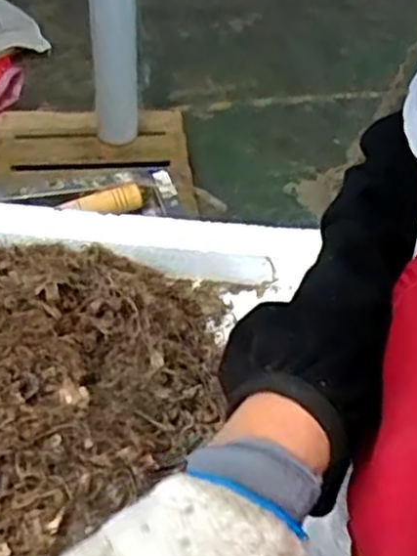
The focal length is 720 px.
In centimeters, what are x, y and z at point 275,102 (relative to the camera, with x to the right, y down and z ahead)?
(19.4, -50.7, 204.8)

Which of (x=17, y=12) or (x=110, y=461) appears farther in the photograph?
(x=17, y=12)

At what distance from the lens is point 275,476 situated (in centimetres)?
28.4

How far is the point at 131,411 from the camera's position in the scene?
46.2cm

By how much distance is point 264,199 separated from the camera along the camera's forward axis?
185.9 cm

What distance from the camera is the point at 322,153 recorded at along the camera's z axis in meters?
2.001

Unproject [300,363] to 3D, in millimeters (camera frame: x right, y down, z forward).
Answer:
(39, 36, 309)

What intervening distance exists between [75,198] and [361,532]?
46.2 centimetres

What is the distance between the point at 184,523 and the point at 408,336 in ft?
0.348

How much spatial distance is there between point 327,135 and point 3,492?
176.2 centimetres

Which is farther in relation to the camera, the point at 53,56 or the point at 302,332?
the point at 53,56

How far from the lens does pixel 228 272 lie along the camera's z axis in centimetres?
57.1

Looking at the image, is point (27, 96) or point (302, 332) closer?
point (302, 332)

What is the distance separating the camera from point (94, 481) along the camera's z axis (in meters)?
0.419

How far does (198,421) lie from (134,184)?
27.8cm

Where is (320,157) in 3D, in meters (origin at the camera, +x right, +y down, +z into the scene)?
(0.311, -0.333, 1.980)

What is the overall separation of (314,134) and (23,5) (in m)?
0.907

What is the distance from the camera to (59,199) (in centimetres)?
67.1

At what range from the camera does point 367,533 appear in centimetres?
27.3

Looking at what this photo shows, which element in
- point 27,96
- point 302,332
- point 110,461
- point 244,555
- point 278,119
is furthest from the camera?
point 278,119

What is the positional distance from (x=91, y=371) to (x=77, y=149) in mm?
1335

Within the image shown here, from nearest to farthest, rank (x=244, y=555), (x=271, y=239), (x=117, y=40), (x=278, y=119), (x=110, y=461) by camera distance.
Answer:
(x=244, y=555)
(x=110, y=461)
(x=271, y=239)
(x=117, y=40)
(x=278, y=119)

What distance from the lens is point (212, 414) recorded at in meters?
0.482
